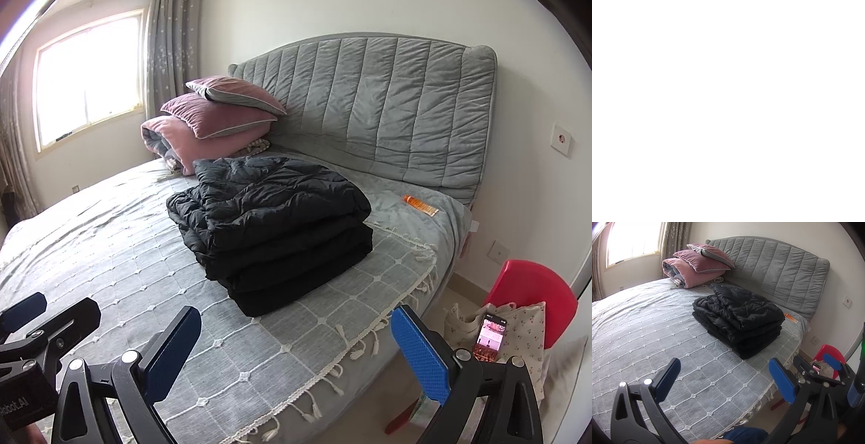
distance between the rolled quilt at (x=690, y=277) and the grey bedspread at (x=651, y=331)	66 cm
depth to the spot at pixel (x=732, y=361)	39 cm
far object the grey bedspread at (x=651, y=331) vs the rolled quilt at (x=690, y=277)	The rolled quilt
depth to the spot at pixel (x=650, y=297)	72 cm
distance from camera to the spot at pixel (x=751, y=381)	33 cm
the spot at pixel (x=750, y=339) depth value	42 cm
